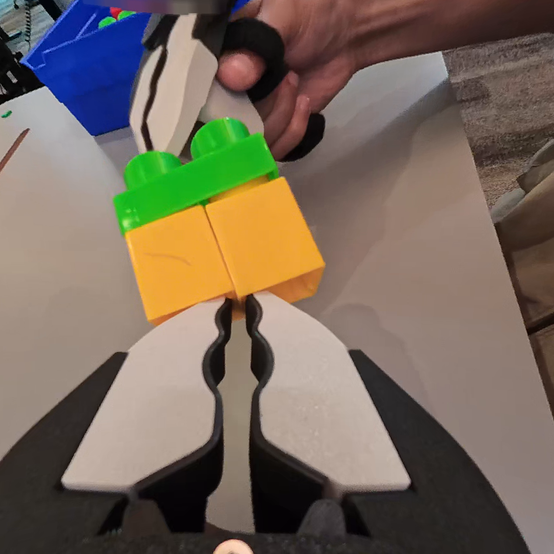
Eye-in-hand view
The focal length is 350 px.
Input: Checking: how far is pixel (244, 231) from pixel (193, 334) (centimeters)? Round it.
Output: 5
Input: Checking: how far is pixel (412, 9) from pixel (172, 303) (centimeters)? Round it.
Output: 26
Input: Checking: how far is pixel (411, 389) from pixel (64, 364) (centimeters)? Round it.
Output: 24
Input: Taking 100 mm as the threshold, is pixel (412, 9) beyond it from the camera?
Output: yes
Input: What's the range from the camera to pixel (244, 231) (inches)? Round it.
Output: 5
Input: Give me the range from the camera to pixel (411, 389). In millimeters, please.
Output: 184
